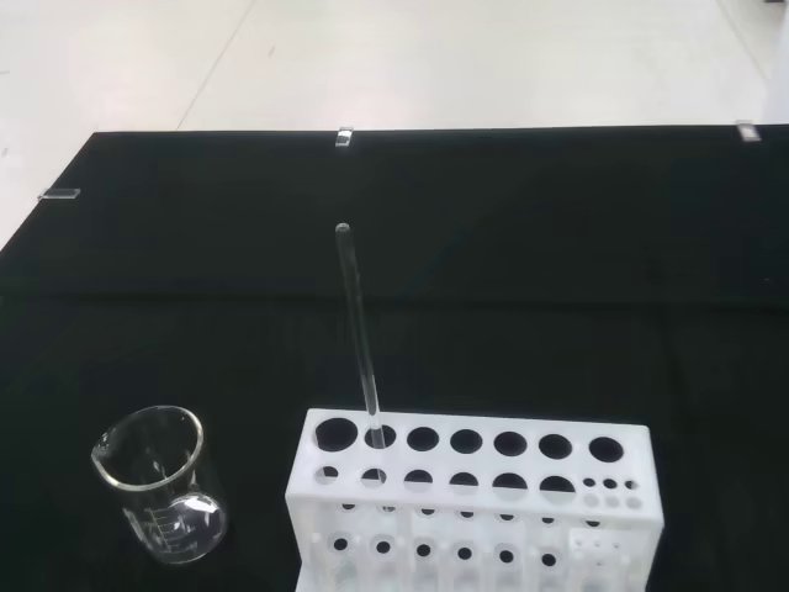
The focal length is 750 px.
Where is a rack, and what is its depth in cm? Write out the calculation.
Location: (475, 506)
Edges: (286, 500), (660, 500)
Size in pixels = 660 - 286 = 374 px
Real size ~ 22.7 cm
Distance = focal length * real size / size in pixels = 750 * 22.7 / 374 = 45.5 cm
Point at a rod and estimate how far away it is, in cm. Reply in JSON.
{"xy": [358, 331], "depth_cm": 46.0}
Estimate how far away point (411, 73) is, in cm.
234.9
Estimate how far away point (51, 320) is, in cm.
73.8
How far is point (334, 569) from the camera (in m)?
0.518
